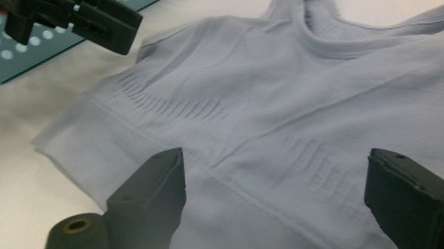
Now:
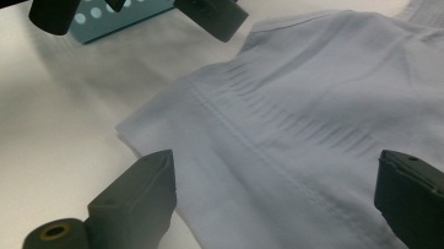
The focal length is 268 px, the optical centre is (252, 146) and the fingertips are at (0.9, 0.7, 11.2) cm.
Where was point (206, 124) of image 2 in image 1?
[104, 123]
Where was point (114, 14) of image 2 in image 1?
[25, 53]
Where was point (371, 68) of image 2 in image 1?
[225, 56]
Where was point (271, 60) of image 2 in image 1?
[156, 66]
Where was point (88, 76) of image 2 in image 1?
[7, 109]
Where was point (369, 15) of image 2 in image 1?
[223, 18]
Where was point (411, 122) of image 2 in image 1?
[244, 87]
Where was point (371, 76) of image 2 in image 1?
[224, 62]
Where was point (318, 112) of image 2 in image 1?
[182, 94]
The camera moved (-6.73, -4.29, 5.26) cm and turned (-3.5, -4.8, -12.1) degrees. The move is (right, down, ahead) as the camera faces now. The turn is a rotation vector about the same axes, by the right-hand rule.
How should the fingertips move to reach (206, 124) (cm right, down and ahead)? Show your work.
In image 1: (104, 123)
Lens distortion: small
Without the rotation = (104, 123) rotated by (3.5, 4.8, 12.1) degrees = (140, 80)
Disparity in x = 140 - 206 = -66 px
Pixels from centre = 140 - 252 = -112 px
Depth = (focal length · move right - pixels from centre · move ahead) / disparity = (268 · (-6.73) - (-112) · 5.26) / (-66) = (-1803.64 - (-589.12)) / (-66) = -1214.52 / (-66) = 18.4 cm
Right of the camera = (x - centre x) · depth / focal length = (206 - 252) · 18.4 / 268 = -3.2 cm
Down from the camera = (y - centre y) · depth / focal length = (124 - 146) · 18.4 / 268 = -1.5 cm
From the fingertips = (right, down, depth) - fingertips = (-3.2, -1.5, 18.4) - (0.9, 0.7, 11.2) = (-4.1, -2.2, 7.2) cm
Between the fingers? no
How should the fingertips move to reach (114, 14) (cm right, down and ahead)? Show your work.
In image 1: (25, 53)
Lens distortion: small
Without the rotation = (25, 53) rotated by (3.5, 4.8, 12.1) degrees = (80, -1)
Disparity in x = 80 - 114 = -34 px
Pixels from centre = 80 - 252 = -172 px
Depth = (focal length · move right - pixels from centre · move ahead) / disparity = (268 · (-6.73) - (-172) · 5.26) / (-34) = (-1803.64 - (-904.72)) / (-34) = -898.92 / (-34) = 26.4 cm
Right of the camera ≈ -13.8 cm
Down from the camera ≈ -13.3 cm
From the fingertips = (right, down, depth) - fingertips = (-13.8, -13.3, 26.4) - (0.9, 0.7, 11.2) = (-14.7, -14.0, 15.2) cm
Between the fingers? no
